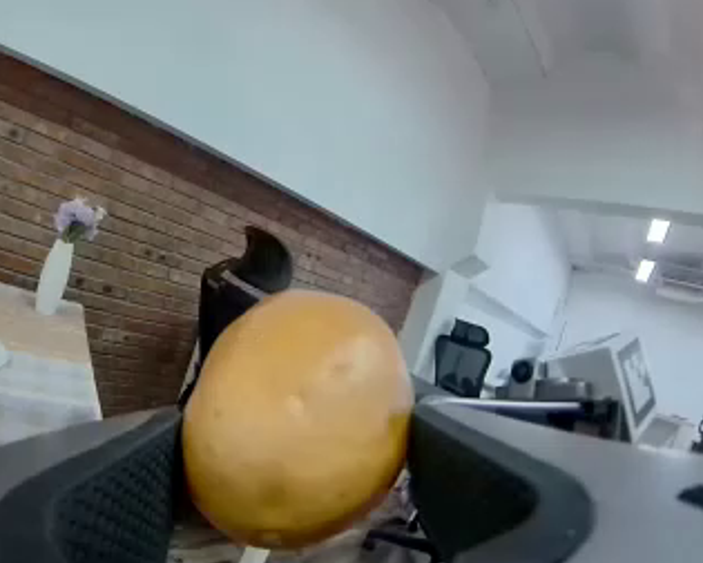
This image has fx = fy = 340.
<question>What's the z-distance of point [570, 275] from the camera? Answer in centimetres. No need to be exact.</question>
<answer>About 599 centimetres.</answer>
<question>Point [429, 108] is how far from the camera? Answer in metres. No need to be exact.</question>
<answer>About 2.03 metres.</answer>
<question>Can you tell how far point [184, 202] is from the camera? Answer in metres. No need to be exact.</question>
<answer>About 1.21 metres.</answer>
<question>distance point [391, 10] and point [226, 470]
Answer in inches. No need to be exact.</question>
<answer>About 88 inches.</answer>
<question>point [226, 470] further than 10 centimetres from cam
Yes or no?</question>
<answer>No.</answer>
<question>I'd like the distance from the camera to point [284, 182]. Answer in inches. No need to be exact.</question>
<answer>About 54 inches.</answer>
